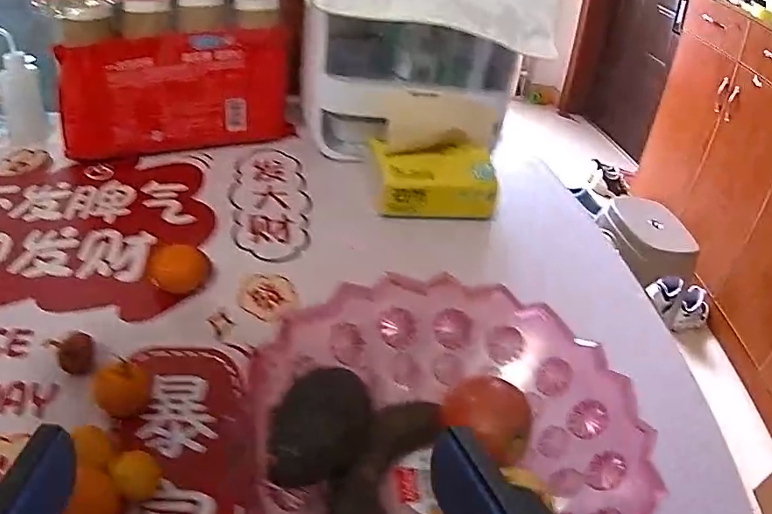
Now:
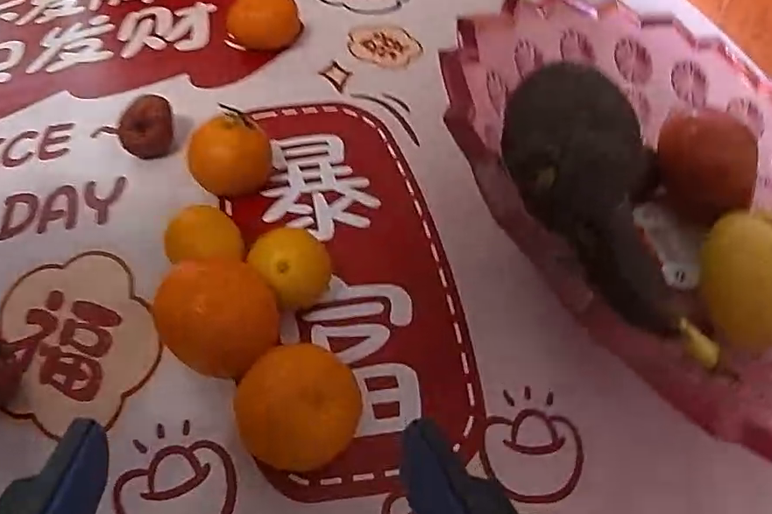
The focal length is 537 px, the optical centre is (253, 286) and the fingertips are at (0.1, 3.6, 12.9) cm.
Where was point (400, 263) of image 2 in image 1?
[215, 480]
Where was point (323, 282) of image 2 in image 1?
[155, 487]
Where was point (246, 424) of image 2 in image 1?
out of view
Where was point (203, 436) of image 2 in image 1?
out of view
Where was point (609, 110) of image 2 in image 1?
[343, 411]
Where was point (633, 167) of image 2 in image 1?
[365, 447]
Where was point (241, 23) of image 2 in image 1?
[162, 272]
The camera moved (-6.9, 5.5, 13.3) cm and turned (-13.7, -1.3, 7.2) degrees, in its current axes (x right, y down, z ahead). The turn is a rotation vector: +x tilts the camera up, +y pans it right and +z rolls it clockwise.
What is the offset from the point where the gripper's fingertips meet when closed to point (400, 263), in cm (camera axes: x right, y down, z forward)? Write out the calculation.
Match in image 1: (215, 480)
Lens distortion: small
Without the rotation = (215, 480) rotated by (13.7, 1.3, -7.2) degrees = (244, 346)
Shift in x = 244 - 400 = -156 px
Pixels from centre = 244 - 253 = -9 px
Depth = (focal length × move right - pixels from centre × move ahead) / shift = (537 × (-6.9) - (-9) × 13.3) / (-156) = (-3705.3 - (-119.7)) / (-156) = -3585.6 / (-156) = 23.0 cm
Right of the camera ≈ 6.5 cm
Down from the camera ≈ -1.0 cm
From the fingertips = (right, down, depth) - fingertips = (6.5, -1.0, 23.0) - (0.1, 3.6, 12.9) = (6.4, -4.6, 10.1) cm
Is that point where the fingertips would close? no
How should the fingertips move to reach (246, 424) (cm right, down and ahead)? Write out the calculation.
Match in image 1: out of view, so can't triangulate
Depth by eye ≈ 16.4 cm
Right of the camera = (x - centre x) × depth / focal length = (246 - 253) × 16.4 / 537 = -0.2 cm
Down from the camera = (y - centre y) × depth / focal length = (424 - 286) × 16.4 / 537 = 4.2 cm
From the fingertips = (right, down, depth) - fingertips = (-0.2, 4.2, 16.4) - (0.1, 3.6, 12.9) = (-0.3, 0.6, 3.5) cm
Is that point where the fingertips would close? no
